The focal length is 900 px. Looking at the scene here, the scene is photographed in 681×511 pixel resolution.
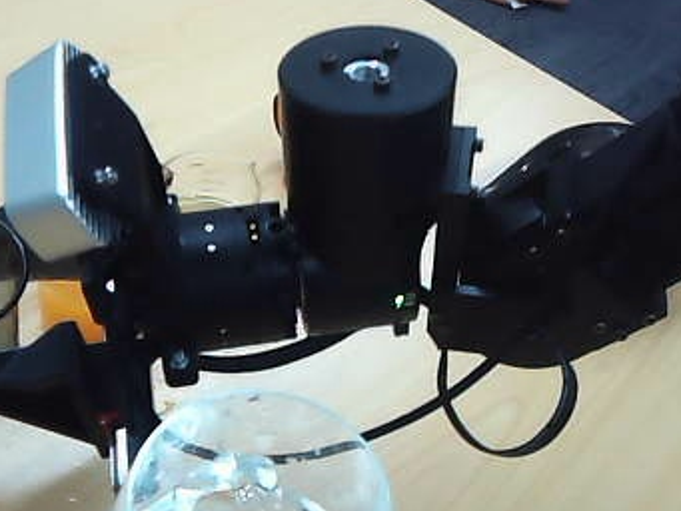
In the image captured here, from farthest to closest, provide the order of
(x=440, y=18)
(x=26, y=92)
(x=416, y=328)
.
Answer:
(x=440, y=18)
(x=416, y=328)
(x=26, y=92)

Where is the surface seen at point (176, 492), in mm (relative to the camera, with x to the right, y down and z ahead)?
(-43, 61, 231)

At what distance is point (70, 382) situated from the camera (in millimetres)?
316

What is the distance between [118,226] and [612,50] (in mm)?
2311

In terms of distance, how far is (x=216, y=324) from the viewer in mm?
346

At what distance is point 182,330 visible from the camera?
34.4cm

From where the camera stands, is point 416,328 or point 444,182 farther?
point 416,328

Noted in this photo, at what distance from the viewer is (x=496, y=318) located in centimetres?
34.7

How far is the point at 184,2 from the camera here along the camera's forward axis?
0.752 metres

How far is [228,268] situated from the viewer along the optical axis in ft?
1.127

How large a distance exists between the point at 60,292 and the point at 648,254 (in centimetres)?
29.0

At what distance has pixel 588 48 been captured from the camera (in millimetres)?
2401

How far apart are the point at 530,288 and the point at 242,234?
0.111 metres

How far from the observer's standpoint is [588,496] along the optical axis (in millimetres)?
472

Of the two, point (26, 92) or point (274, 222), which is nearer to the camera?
point (26, 92)

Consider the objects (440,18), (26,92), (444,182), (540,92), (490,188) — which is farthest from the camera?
(440,18)

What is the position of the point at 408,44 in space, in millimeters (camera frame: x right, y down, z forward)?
(23, -71, 316)

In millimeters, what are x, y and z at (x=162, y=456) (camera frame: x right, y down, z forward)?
(-47, 53, 234)

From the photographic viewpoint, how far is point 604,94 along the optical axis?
2250 mm

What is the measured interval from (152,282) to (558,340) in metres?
0.155

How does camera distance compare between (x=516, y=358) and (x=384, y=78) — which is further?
(x=516, y=358)

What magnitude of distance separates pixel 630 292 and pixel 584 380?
21.9 centimetres
